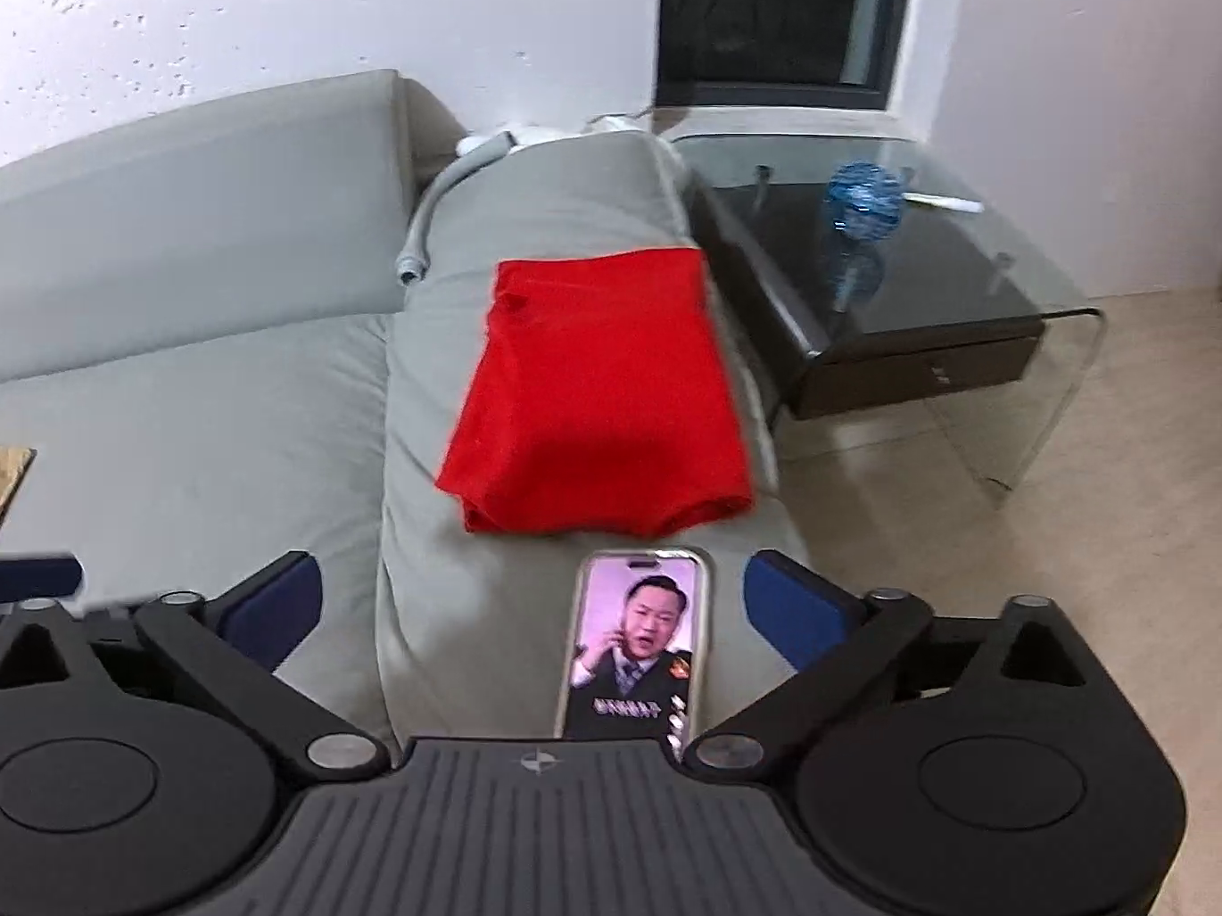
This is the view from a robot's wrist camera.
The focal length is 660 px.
- Can you tell me if the soft red garment near x=598, y=410 is right or left of the large grey cushion near x=261, y=209 in this shot?
A. right
B. left
- A
- left or right: which way does the smartphone go to reach the large grey cushion near x=261, y=209?
A. right
B. left
- B
- To get the smartphone onto the large grey cushion near x=261, y=209, is the required image direction down or up?
A. up
B. down
- A
